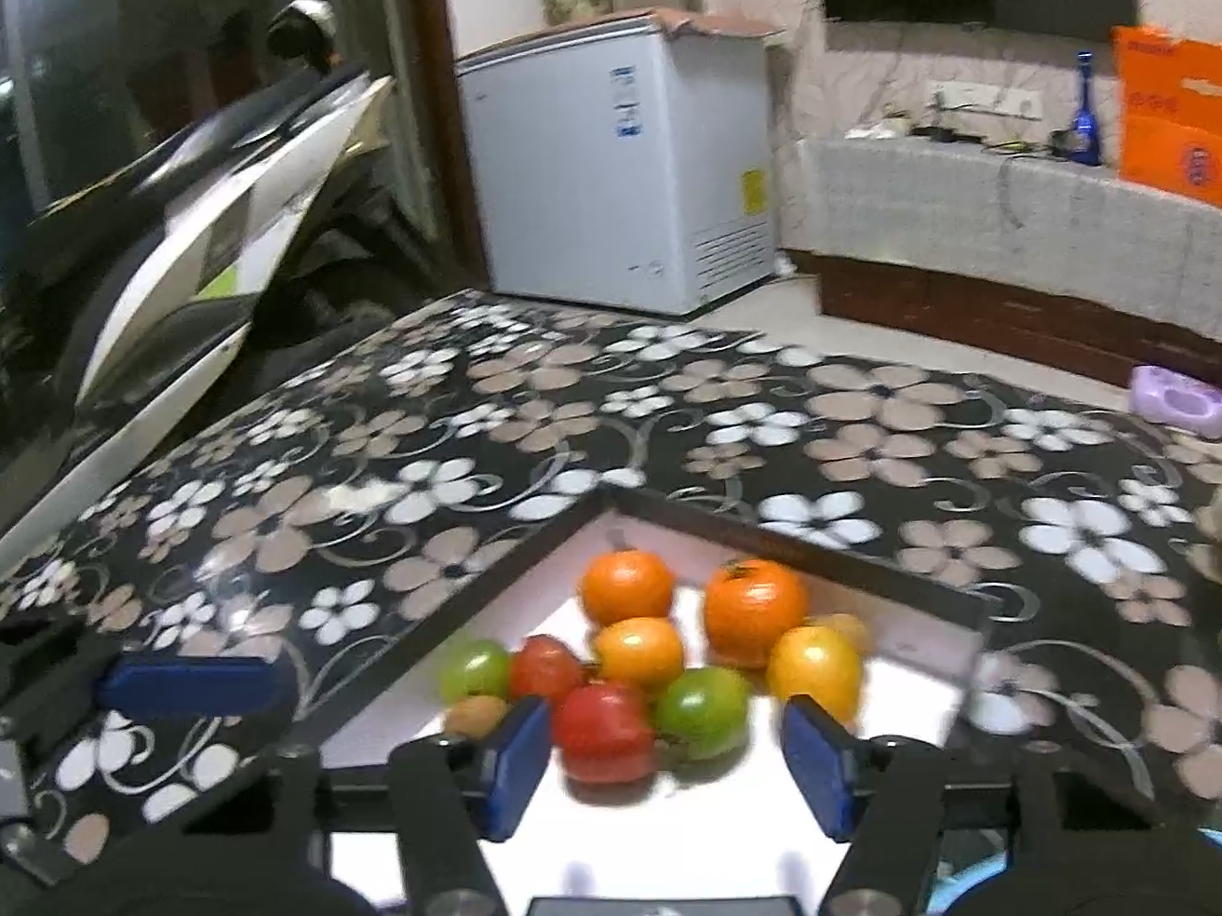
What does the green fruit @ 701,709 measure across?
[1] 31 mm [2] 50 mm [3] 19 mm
1
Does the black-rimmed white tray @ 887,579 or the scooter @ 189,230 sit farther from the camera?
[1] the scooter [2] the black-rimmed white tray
1
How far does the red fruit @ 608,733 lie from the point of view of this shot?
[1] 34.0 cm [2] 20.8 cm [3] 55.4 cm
2
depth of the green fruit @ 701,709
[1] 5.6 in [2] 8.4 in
2
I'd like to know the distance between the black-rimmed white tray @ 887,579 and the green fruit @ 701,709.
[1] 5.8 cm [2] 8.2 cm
2
